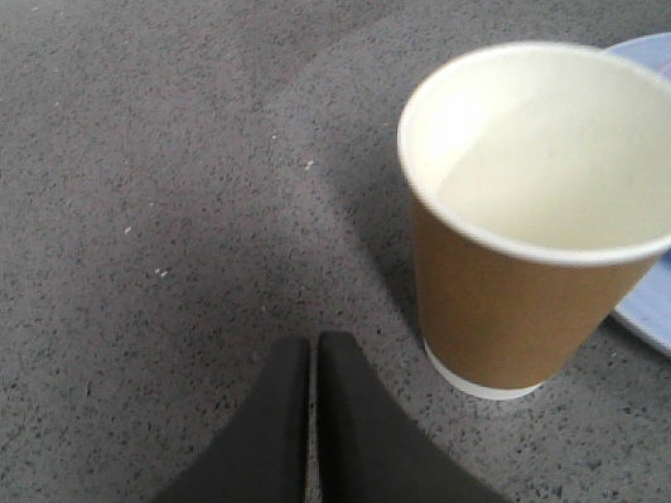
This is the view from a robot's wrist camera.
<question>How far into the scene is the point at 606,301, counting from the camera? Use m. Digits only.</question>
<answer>0.188</answer>
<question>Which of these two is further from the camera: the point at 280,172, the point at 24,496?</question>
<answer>point at 280,172</answer>
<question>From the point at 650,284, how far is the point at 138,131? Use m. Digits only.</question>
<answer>0.289</answer>
